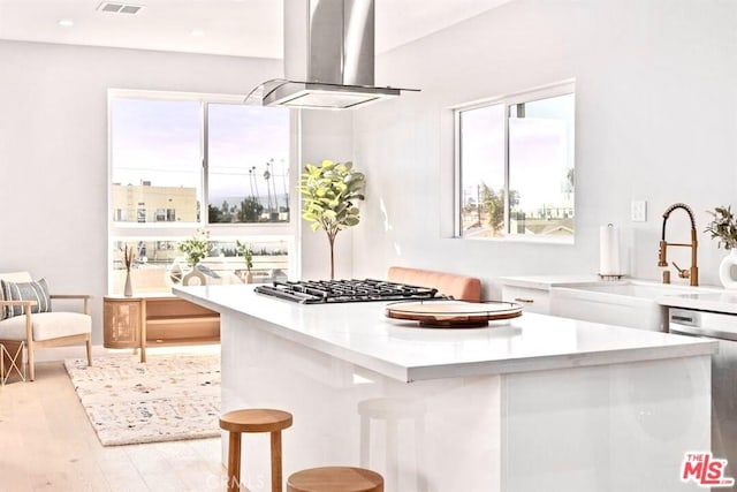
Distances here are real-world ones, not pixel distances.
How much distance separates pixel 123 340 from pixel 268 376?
427 centimetres

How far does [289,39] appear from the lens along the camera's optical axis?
480cm

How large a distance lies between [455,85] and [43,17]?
3230 mm

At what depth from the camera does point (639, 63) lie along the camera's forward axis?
5.01 metres

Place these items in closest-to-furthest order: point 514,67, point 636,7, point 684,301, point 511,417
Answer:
point 511,417 < point 684,301 < point 636,7 < point 514,67

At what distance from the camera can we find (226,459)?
14.8 ft

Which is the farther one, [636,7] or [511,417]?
[636,7]

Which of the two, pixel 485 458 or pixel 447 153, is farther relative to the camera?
pixel 447 153

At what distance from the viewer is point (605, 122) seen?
5.32 meters

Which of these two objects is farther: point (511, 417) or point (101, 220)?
point (101, 220)

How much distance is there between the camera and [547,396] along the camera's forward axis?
2338 millimetres

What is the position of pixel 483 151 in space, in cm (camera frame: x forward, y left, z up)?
(691, -89, 74)

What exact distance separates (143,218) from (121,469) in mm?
4204

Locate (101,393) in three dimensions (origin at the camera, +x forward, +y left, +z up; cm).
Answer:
(630, 189, -105)

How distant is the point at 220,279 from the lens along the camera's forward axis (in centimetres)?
860

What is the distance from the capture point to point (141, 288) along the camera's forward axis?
27.4 ft

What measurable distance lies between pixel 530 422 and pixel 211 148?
6718 mm

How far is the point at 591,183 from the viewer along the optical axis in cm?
543

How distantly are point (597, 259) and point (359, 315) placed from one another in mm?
2547

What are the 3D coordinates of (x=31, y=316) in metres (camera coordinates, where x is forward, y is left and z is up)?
(6.98, 2.65, -0.55)

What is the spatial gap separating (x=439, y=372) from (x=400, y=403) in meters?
0.59

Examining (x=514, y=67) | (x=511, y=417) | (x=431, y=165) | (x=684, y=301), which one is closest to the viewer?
(x=511, y=417)

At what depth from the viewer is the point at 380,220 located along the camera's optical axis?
8281 millimetres
